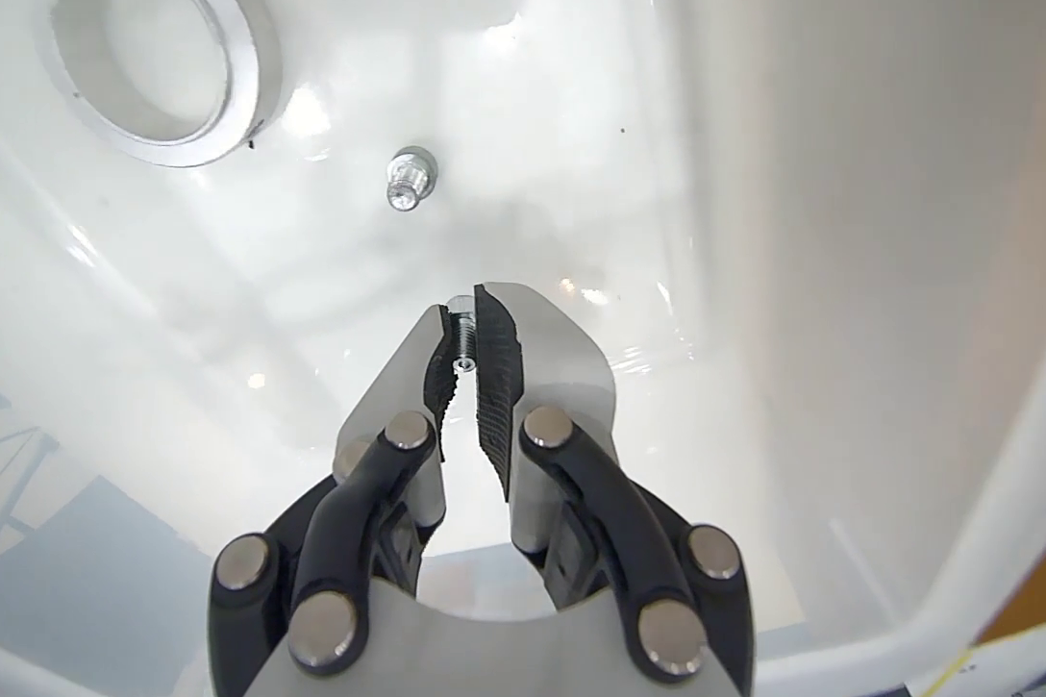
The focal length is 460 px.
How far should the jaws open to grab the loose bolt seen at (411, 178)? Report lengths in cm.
1.3 cm
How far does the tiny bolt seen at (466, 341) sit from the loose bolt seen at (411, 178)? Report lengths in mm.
44 mm
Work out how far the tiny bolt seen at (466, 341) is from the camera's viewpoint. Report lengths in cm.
12.4 cm
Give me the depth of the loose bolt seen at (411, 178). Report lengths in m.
0.117 m
